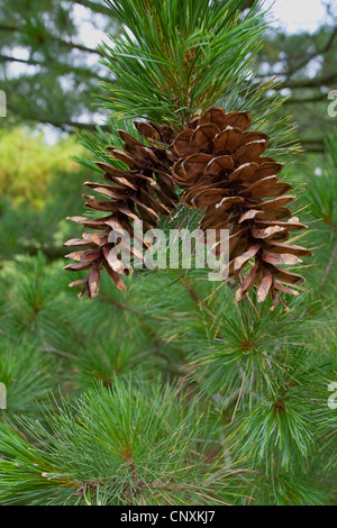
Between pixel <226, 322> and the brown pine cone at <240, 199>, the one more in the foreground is the brown pine cone at <240, 199>.
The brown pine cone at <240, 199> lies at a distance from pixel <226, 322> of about 154 millimetres.
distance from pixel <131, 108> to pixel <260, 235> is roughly 142 millimetres
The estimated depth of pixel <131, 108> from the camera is 498 millimetres.
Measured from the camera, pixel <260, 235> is 440 millimetres away.
